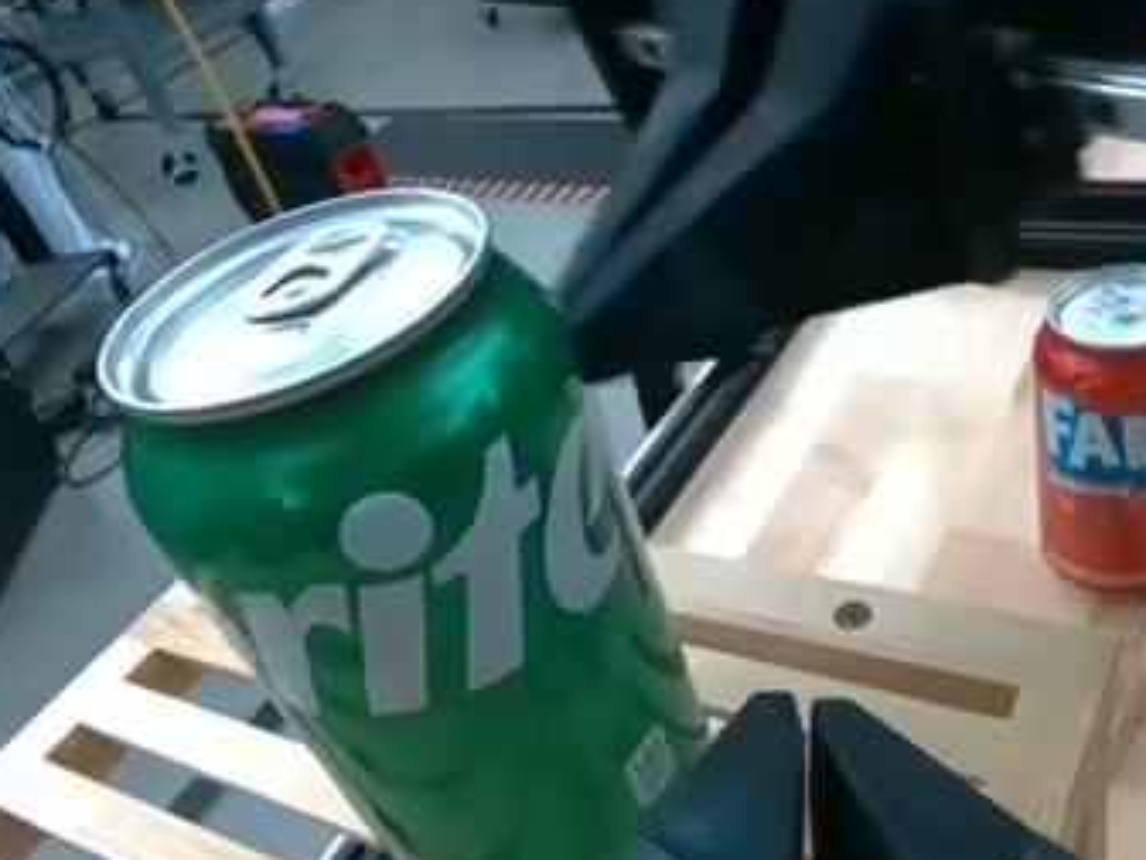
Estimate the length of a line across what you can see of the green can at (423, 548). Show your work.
True span ≈ 5.7 cm
Endpoints: (258, 672), (594, 421)
Span in the image = sqrt((594 - 258)^2 + (672 - 421)^2) = 419 px
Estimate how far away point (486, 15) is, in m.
4.330
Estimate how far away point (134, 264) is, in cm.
314.4
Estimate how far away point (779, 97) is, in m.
0.178
